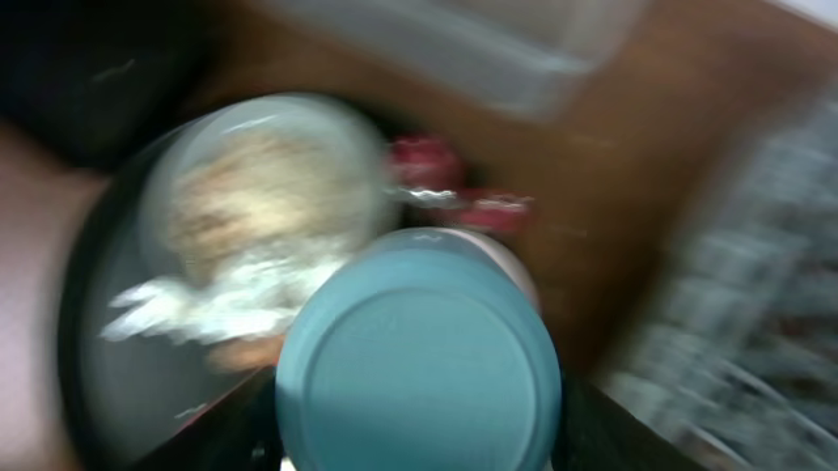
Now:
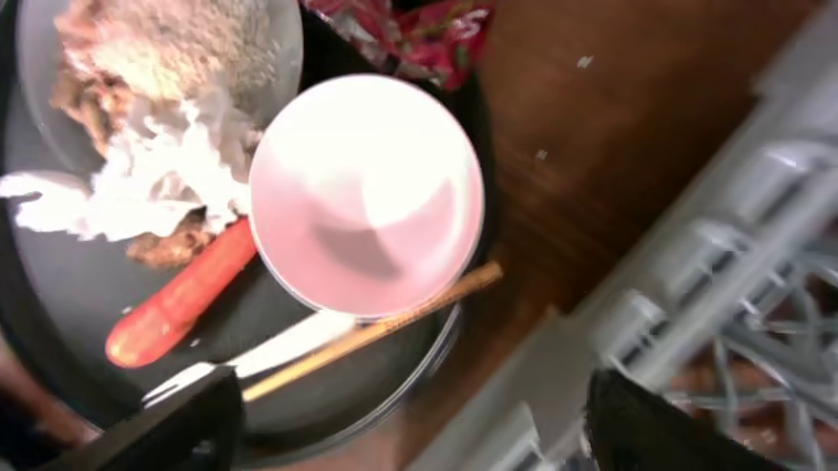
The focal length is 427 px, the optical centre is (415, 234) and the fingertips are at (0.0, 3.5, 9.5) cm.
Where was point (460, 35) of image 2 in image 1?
[513, 210]
